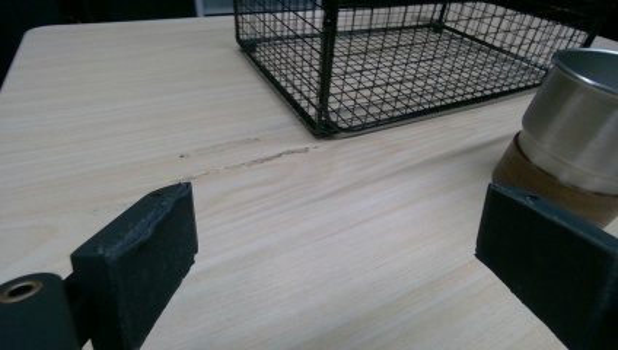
Operator: Say whether pixel (x=34, y=234) sits closer to the lens than pixel (x=360, y=137) does. Return a boolean.
Robot: true
Operator: Q: distance between pixel (x=376, y=108) and pixel (x=166, y=148)? (in centimeters) Round it. Just the number.
Robot: 18
Operator: Work out how far pixel (x=397, y=238) is from the camera's viewpoint. (in centimeters) Round it. Just the number.
Robot: 18
Operator: Would pixel (x=490, y=274) be farther from the viewpoint than pixel (x=475, y=78)? Return a boolean.
Robot: false
